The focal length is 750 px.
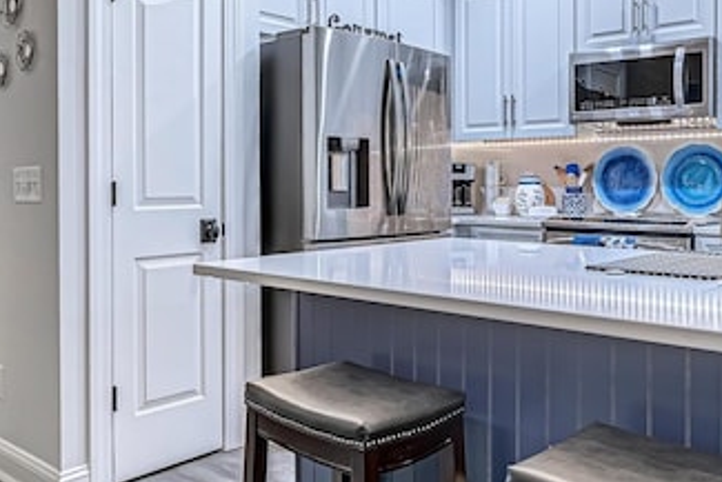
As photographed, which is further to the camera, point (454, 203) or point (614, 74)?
point (454, 203)

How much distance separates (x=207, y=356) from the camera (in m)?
3.21

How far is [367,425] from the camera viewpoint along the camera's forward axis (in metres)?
1.51

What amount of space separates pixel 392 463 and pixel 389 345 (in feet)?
1.57

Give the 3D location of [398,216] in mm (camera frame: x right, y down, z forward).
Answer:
(198, -123, 3716)

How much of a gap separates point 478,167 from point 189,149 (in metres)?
2.35

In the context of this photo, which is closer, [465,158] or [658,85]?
[658,85]

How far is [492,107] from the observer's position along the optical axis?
4.52m

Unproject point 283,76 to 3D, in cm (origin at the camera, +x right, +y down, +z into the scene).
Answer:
(-33, -73, 338)

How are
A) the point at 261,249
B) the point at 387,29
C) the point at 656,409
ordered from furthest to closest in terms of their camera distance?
the point at 387,29 > the point at 261,249 > the point at 656,409

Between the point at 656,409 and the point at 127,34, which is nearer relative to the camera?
the point at 656,409

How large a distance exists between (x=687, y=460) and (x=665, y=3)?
10.3 feet

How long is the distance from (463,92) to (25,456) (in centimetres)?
306

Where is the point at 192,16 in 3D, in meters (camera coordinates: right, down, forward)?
(-0.66, -0.90, 3.10)

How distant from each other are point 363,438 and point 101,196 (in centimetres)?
172

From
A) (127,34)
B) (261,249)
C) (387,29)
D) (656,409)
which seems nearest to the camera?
(656,409)

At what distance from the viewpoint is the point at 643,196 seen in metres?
4.04

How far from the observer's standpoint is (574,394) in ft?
5.12

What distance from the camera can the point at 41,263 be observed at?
2889mm

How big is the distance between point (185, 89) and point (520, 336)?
1.95 metres

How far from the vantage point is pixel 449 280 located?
1.64m

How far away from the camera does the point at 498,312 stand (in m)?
1.34

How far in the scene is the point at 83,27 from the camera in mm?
2777
